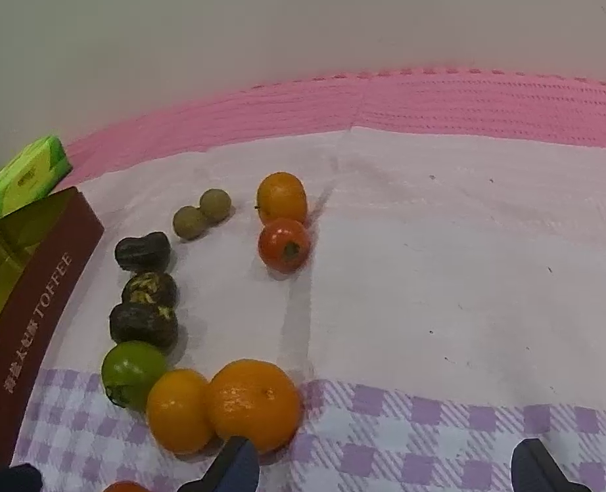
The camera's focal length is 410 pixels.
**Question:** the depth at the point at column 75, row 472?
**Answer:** 7.1 inches

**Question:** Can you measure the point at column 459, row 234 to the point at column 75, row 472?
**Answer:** 10.6 inches

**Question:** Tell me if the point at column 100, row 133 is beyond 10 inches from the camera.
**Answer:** Yep

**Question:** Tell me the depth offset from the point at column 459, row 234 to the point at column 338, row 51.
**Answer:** 8.4 inches

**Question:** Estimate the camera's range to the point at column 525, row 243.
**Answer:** 8.6 inches

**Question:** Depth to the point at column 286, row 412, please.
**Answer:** 6.2 inches

